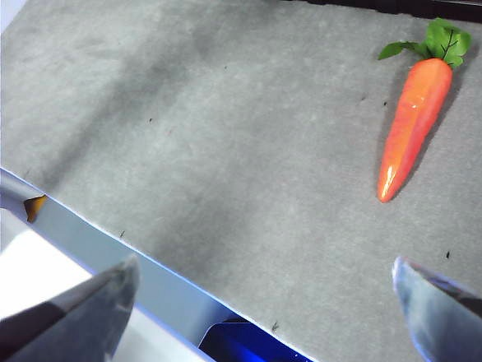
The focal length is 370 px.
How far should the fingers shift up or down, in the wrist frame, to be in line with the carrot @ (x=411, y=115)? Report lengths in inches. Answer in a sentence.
To line the gripper up with the carrot @ (x=411, y=115) in its own frame, it must move 0.7 inches up.
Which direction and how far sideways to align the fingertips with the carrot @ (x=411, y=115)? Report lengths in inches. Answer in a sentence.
The TCP must translate sideways to align with the carrot @ (x=411, y=115), by 5.1 inches to the right.
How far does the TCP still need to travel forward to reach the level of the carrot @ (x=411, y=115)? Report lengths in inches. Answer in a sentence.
The approach depth from the fingertips to the carrot @ (x=411, y=115) is about 8.9 inches.
